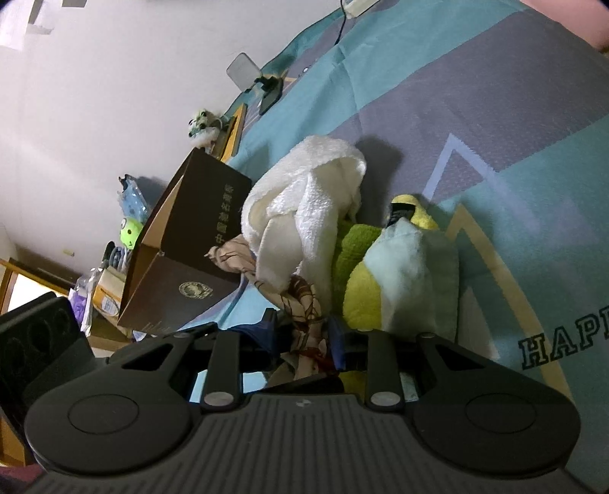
The Euclidean distance from the point at (270, 171) to the bed cover at pixel (495, 114) measures 19 centimetres.
Weighing the green cloth at pixel (354, 243) against the pale mint-and-yellow cloth at pixel (404, 281) for camera distance, the nearer is the pale mint-and-yellow cloth.
The distance of the white towel at pixel (305, 201) from the green cloth at pixel (354, 243) is about 4 centimetres.
